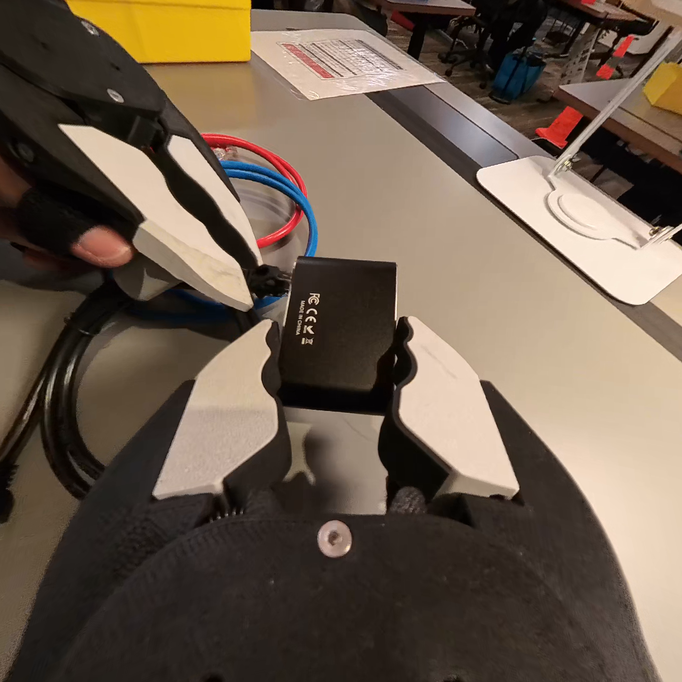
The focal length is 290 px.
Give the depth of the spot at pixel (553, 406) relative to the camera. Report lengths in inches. 8.1
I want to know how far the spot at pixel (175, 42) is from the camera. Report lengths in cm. 34.5
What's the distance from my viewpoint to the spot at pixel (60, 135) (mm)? 102
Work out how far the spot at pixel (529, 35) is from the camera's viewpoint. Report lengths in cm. 295.1
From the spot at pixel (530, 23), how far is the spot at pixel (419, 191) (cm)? 430.0
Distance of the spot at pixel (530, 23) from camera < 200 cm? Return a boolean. false
